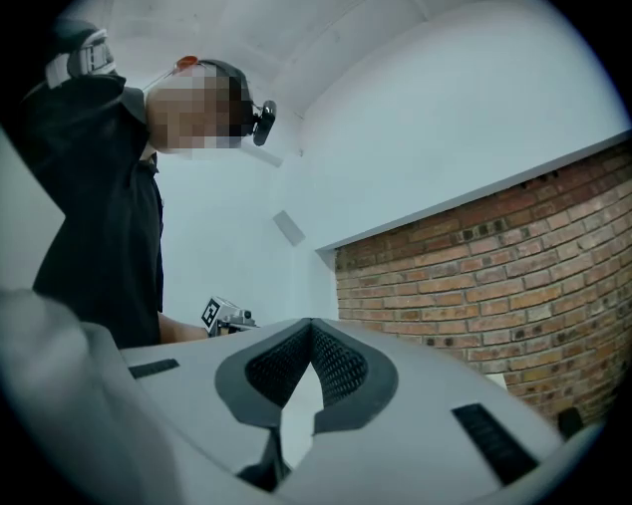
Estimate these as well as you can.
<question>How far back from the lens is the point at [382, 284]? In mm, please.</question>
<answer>Estimated at 729mm.</answer>
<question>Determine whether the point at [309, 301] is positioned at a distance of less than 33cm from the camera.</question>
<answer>No.</answer>
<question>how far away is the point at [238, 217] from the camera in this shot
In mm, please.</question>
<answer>The depth is 816mm.</answer>
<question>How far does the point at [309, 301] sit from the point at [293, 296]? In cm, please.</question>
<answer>Around 13.5cm, point to point.</answer>
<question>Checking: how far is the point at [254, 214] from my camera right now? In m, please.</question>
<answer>The depth is 0.892m.</answer>
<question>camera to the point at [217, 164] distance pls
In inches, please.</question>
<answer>30.5in from the camera.</answer>
